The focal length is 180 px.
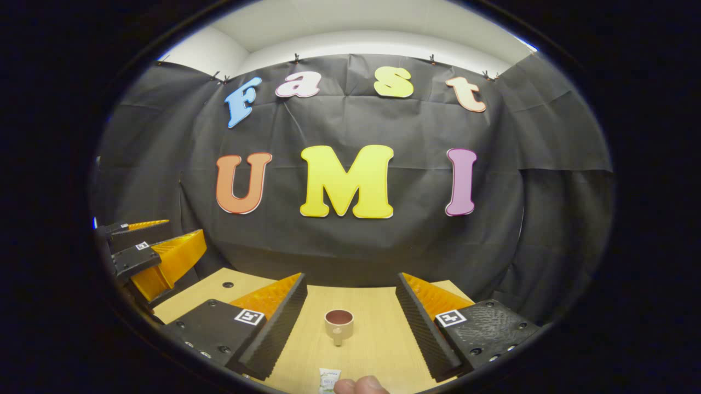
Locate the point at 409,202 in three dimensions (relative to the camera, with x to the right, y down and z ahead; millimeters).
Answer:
(227, 6, 664)

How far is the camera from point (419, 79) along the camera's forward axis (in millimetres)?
717

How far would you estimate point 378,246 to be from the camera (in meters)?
0.665

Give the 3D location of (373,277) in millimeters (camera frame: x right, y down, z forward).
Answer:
(96, 378, 694)

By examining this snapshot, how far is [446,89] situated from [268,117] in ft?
3.322

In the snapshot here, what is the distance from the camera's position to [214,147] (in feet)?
2.367

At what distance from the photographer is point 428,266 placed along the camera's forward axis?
2.259 ft

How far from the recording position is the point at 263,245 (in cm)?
67.1

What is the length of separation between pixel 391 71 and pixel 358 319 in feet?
4.423

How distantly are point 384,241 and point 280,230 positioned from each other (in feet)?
1.413

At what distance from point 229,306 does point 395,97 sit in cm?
98.6

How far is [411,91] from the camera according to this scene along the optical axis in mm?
717

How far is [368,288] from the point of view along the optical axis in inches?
27.21

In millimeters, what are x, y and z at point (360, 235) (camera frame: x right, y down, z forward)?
(32, 152, 670)

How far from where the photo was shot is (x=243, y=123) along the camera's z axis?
0.743 meters

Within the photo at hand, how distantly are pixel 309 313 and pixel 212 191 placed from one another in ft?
2.608

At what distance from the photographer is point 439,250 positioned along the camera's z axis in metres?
0.676

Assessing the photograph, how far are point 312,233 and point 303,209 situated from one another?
0.118m
